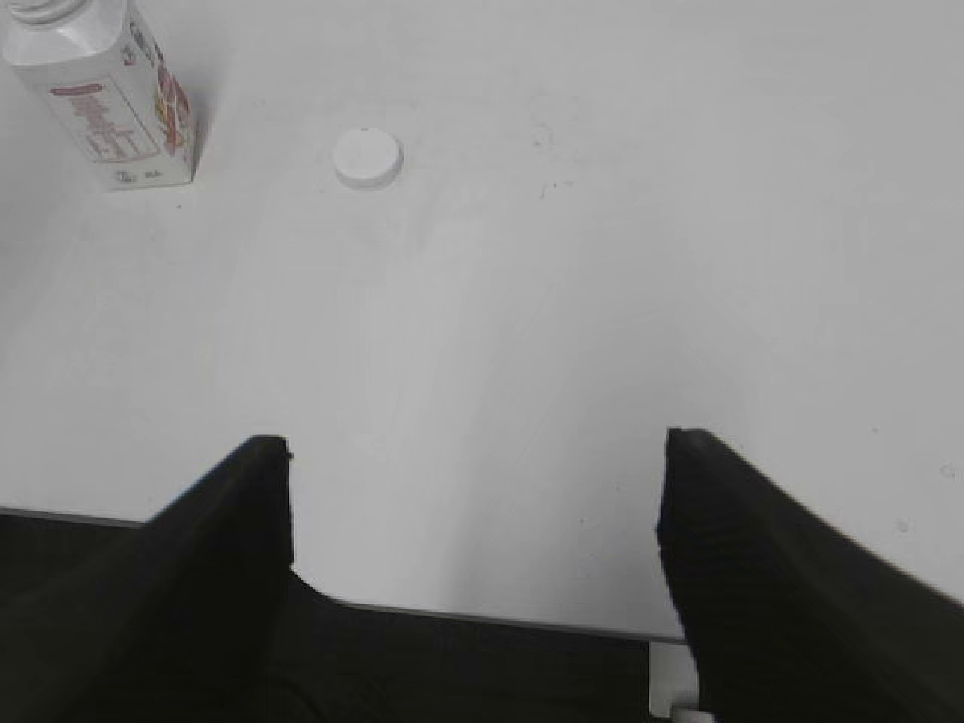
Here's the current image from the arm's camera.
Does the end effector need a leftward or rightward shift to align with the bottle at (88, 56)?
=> Left.
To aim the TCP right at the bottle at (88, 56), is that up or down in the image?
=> Up.
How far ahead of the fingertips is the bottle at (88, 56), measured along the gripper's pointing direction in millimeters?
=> 289mm.
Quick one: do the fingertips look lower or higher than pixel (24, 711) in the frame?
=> Higher.
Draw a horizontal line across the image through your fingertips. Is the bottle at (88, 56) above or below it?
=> Above.
